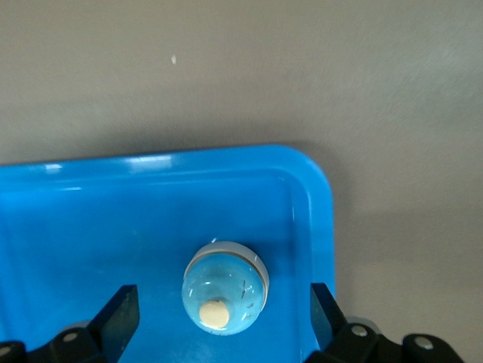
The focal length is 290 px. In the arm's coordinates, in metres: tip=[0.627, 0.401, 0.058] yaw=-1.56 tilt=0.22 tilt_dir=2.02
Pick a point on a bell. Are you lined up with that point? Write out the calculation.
Bell: at (225, 286)
Where the gripper would land: (237, 257)
Gap right in the image ≈ -0.006 m
Gap up in the image ≈ -0.014 m
Image right, in the arm's axes = (cos(yaw), sin(yaw)) = (cos(-1.56), sin(-1.56)) = (0.011, -1.000)
Image up, in the arm's axes = (-sin(yaw), cos(yaw)) = (1.000, 0.011)
Move = gap right * image right + gap up * image up = -0.006 * (0.011, -1.000) + (-0.014) * (1.000, 0.011) = (-0.014, 0.006) m
New position = tip + move = (0.627, 0.401) + (-0.014, 0.006) = (0.613, 0.407) m
Distance to move = sqrt((-0.014)^2 + 0.006^2) = 0.015 m
Lined up (within 0.02 m)? 0.015 < 0.02, so yes
